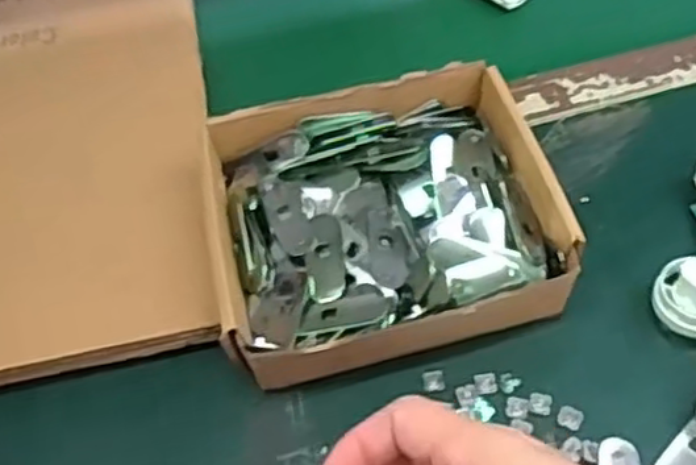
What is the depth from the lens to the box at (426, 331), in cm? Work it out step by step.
Opposite edges: (212, 272), (559, 181)
Real span across the view ≈ 18.5 cm
Span in pixels = √((559 − 212)² + (272 − 181)²) = 359 px
Focal length ≈ 840 px
Depth = focal length × real span / span in pixels = 840 × 18.5 / 359 = 43.3 cm
